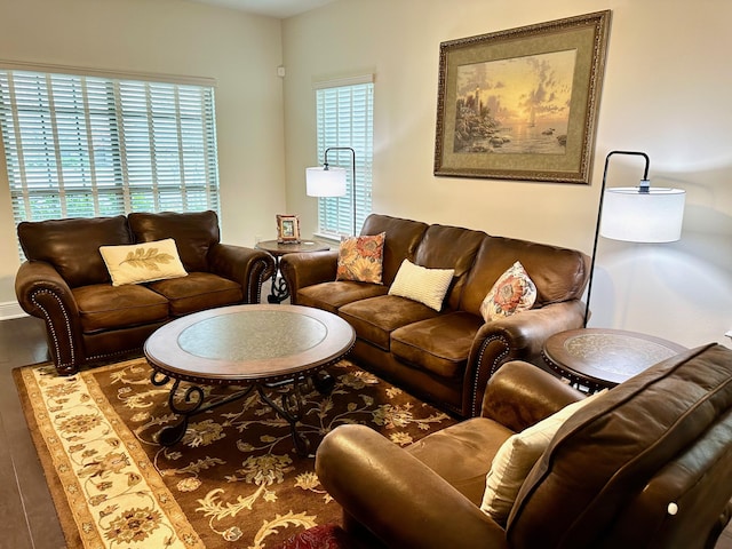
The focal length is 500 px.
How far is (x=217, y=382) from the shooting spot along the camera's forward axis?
2.20 m

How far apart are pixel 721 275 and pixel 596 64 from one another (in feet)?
4.48

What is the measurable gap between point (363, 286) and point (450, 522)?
2664 mm

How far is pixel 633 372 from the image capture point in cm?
206

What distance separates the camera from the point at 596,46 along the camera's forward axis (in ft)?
9.46

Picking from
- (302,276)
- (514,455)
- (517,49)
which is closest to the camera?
(514,455)

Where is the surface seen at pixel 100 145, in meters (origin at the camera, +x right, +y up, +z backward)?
(-2.52, 1.22, -4.71)

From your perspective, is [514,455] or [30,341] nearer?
[514,455]

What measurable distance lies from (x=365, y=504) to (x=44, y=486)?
1.72 meters

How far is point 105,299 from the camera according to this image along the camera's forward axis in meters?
3.43

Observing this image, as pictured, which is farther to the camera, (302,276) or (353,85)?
(353,85)

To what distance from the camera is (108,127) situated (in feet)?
15.5

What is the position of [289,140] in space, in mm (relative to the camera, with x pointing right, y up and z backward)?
(-879, 1553, -5738)

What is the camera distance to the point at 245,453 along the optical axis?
2.49m

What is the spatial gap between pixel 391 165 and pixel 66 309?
2.75 metres

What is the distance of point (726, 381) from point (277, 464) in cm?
192

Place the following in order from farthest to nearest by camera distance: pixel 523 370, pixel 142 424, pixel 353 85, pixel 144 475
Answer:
pixel 353 85, pixel 142 424, pixel 144 475, pixel 523 370

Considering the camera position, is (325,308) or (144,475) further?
(325,308)

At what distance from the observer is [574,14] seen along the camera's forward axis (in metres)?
2.97

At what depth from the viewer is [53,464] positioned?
2.36 meters

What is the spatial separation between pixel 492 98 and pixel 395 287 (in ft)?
4.92

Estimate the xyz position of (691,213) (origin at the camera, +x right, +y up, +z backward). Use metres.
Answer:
(1.71, 0.32, -2.62)

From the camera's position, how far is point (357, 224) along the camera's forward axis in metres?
5.03
